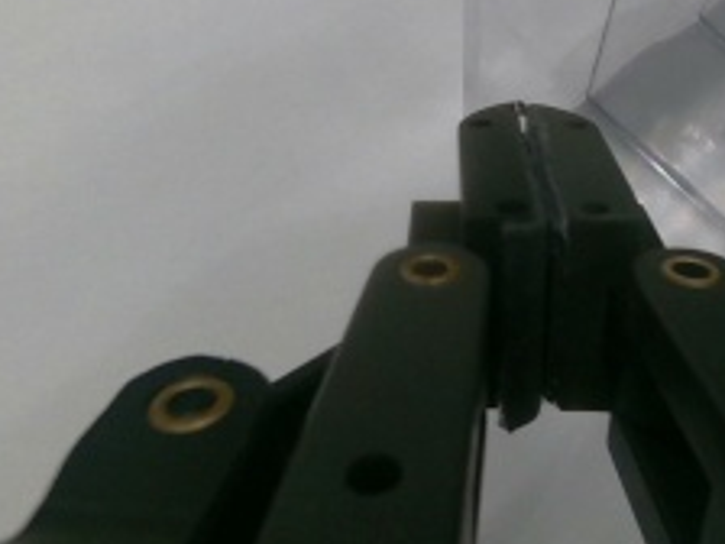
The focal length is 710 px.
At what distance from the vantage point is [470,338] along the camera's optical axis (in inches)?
2.76

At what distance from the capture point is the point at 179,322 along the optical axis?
151mm

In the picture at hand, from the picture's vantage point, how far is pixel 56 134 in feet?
0.576

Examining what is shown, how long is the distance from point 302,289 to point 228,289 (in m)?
0.016

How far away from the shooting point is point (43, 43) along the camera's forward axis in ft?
0.619

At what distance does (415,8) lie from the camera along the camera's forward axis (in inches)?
7.10

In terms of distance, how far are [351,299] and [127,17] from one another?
0.101 m

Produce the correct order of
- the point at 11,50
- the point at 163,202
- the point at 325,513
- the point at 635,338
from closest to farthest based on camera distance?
the point at 325,513, the point at 635,338, the point at 163,202, the point at 11,50

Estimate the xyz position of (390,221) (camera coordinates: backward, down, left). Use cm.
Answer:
(-15.5, -1.1, -0.7)

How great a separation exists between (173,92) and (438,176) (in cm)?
6.9

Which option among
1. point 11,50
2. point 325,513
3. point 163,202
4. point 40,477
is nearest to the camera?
point 325,513

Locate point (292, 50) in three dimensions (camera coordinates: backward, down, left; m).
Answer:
(-0.178, -0.056, 0.017)

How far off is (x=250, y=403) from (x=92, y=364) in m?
0.093

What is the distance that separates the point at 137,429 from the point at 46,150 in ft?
0.415

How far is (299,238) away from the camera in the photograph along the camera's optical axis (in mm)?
156

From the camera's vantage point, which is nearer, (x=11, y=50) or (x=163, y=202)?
(x=163, y=202)

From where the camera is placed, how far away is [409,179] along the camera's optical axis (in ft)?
0.520

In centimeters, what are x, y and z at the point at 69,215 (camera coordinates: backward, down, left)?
(-16.5, -1.3, 6.3)

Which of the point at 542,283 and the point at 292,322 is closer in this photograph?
the point at 542,283

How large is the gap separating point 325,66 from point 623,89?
74mm

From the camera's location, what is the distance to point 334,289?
15.0 centimetres

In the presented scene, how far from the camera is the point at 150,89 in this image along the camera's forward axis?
0.178m

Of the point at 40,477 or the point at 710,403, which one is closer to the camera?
the point at 710,403
